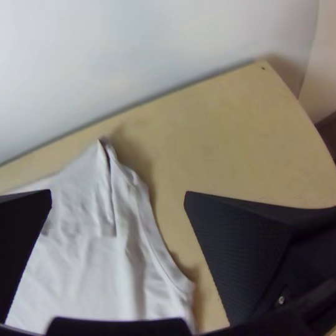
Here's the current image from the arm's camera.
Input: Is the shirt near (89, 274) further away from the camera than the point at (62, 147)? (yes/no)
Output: No
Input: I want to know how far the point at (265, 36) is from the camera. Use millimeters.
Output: That's 396mm.
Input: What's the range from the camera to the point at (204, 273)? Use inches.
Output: It's about 11.2in away.
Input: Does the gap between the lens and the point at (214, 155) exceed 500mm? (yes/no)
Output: No
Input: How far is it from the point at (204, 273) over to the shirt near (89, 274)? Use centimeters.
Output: They're about 18.6cm apart.
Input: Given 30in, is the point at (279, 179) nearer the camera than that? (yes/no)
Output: Yes
